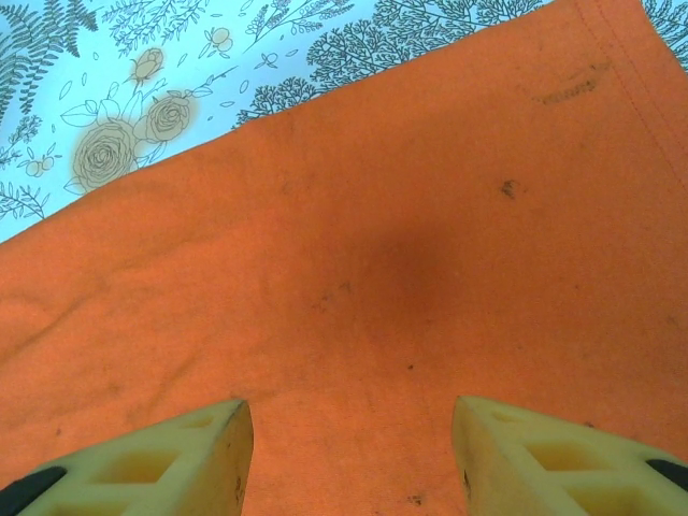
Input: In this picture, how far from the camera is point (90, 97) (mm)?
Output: 236 mm
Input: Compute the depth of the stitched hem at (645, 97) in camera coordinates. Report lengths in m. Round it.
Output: 0.16 m
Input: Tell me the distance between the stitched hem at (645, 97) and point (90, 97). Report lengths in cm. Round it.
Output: 27 cm
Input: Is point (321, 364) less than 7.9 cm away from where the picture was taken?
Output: no
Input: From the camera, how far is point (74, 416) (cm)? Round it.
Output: 19 cm
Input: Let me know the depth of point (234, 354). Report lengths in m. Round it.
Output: 0.18 m
